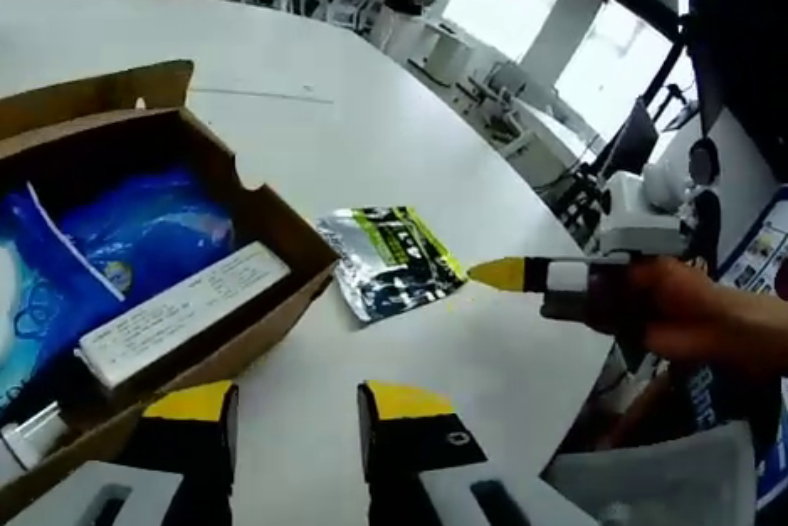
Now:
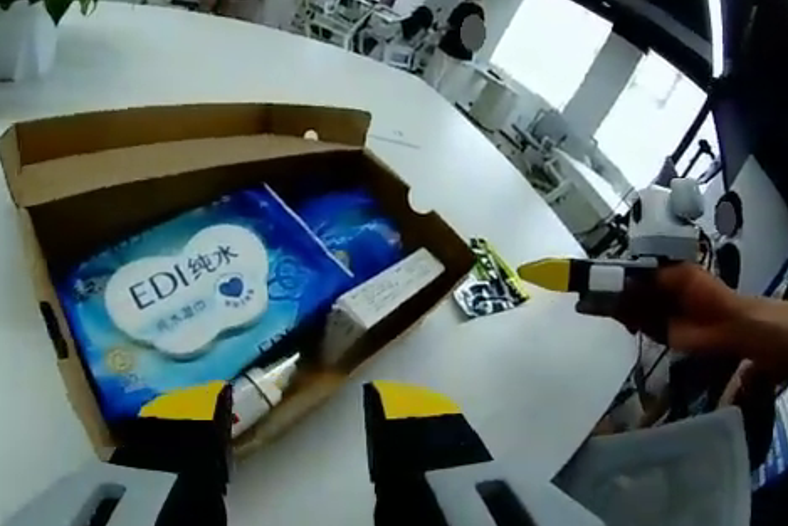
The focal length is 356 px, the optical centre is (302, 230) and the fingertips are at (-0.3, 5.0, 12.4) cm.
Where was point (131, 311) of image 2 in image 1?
out of view
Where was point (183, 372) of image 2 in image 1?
out of view
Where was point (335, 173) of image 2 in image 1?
[145, 149]
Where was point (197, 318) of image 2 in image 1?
out of view
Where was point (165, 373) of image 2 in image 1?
out of view
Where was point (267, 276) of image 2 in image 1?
[15, 308]
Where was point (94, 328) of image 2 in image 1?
out of view
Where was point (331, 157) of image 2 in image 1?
[129, 127]
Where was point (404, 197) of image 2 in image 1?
[231, 169]
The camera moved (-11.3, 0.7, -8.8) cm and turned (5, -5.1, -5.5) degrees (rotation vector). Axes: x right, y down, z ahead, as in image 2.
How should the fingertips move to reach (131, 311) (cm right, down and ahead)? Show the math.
Match in image 1: out of view, so can't triangulate
Depth ≈ 18.7 cm
Right of the camera ≈ -9.9 cm
Down from the camera ≈ 4.8 cm
Offset = (right, down, depth) - fingertips = (-9.9, 4.8, 18.7) - (-0.3, 5.0, 12.4) = (-9.6, -0.2, 6.3) cm
Would the fingertips close on that exact spot? no
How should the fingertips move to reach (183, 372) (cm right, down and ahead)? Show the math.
Match in image 1: out of view, so can't triangulate
Depth ≈ 17.9 cm
Right of the camera ≈ -6.6 cm
Down from the camera ≈ 7.9 cm
Offset = (right, down, depth) - fingertips = (-6.6, 7.9, 17.9) - (-0.3, 5.0, 12.4) = (-6.3, 2.9, 5.5) cm
Would the fingertips close on that exact spot? no
